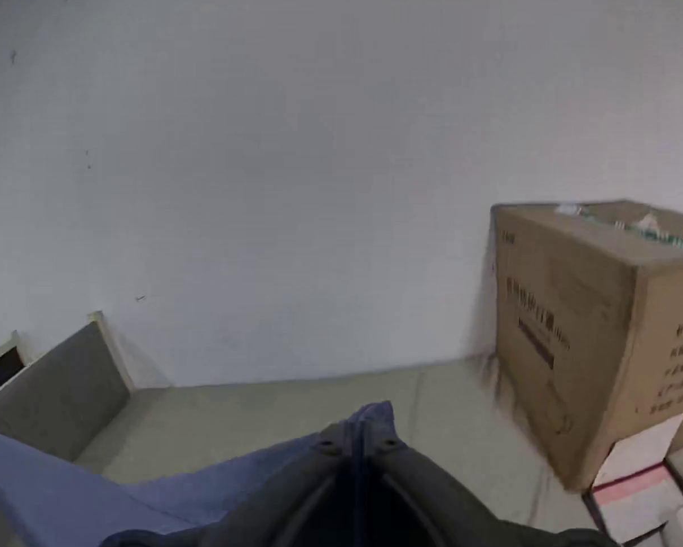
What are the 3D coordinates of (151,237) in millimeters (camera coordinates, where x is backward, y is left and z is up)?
(-986, 657, 130)

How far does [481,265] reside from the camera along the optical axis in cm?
94.5

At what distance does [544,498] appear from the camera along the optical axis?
0.461 m

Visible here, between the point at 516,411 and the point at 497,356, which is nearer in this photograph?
the point at 516,411

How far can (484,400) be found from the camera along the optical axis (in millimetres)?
807

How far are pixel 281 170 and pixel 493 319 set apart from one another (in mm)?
831

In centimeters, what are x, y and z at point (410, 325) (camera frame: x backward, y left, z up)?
(-101.6, -22.6, -17.0)

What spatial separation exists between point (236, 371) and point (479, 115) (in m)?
1.179

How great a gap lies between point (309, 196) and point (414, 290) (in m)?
0.430

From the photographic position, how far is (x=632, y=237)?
0.423m

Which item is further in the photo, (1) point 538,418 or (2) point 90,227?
(2) point 90,227

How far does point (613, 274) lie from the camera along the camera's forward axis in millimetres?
366

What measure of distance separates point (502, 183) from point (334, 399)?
84.8 cm

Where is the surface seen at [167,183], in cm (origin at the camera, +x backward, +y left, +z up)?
(-93.1, 57.0, 29.9)

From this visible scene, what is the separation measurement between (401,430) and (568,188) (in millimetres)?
904

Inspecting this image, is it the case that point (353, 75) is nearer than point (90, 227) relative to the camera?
Yes

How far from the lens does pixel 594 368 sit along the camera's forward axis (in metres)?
0.424

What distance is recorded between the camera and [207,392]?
43.65 inches

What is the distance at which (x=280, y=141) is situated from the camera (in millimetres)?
879

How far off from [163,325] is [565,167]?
4.926ft

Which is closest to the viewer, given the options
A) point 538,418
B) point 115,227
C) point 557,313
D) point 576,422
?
point 576,422

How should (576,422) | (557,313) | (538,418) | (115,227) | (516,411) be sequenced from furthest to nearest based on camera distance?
(115,227)
(516,411)
(538,418)
(557,313)
(576,422)

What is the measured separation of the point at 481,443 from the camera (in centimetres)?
66.0
